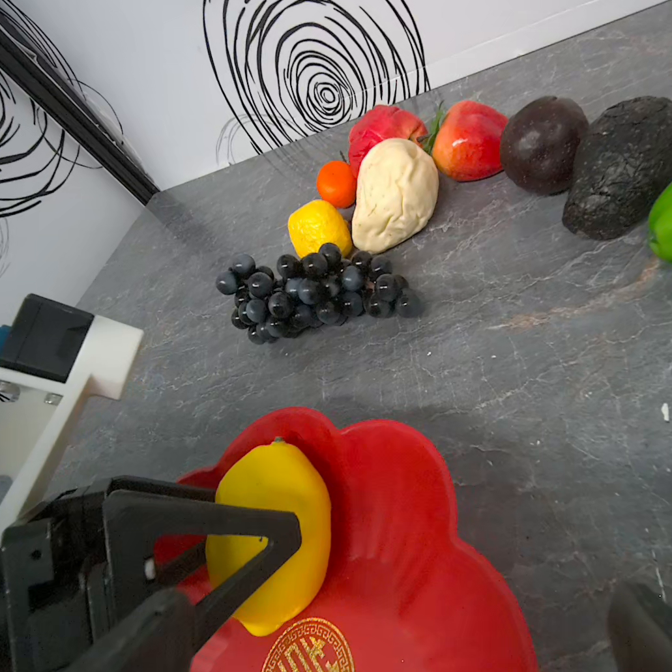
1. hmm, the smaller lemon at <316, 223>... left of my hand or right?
left
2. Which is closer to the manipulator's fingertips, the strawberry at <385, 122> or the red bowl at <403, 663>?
red bowl
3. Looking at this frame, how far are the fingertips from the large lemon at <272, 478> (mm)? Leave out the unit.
146
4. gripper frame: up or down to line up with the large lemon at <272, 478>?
down
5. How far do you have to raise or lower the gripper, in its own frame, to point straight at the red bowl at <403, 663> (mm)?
down: 128
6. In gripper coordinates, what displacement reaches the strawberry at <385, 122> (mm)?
left: 17 / up: 89 / forward: 360
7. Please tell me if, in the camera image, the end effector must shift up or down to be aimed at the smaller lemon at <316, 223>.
up
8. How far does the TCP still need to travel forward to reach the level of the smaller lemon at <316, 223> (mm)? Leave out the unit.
322
